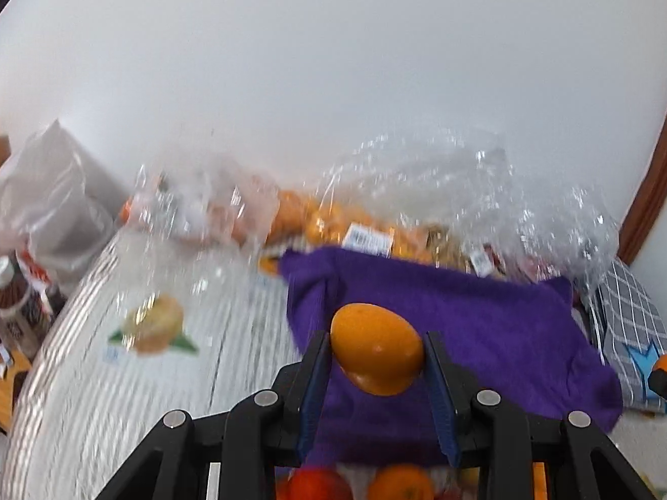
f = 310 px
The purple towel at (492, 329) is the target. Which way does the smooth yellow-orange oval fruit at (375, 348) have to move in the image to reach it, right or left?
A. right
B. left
A
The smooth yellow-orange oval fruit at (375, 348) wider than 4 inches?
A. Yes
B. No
B
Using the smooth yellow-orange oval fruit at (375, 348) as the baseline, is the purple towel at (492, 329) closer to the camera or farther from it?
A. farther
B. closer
A
